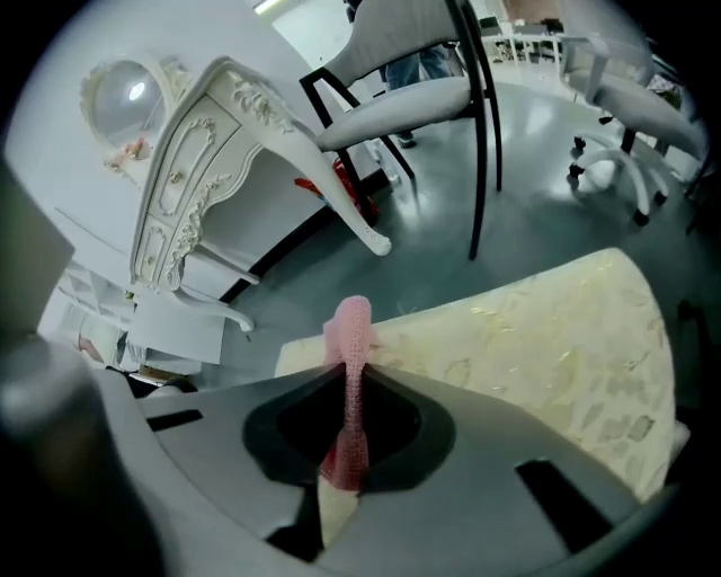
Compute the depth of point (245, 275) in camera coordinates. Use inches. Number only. 43
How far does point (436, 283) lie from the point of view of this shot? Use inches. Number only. 21
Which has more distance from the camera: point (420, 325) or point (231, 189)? point (231, 189)
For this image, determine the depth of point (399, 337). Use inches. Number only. 4
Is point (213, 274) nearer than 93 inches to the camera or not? yes
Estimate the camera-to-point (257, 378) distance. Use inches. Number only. 32
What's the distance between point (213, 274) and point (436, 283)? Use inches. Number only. 60
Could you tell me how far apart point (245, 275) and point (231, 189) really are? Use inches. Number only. 36
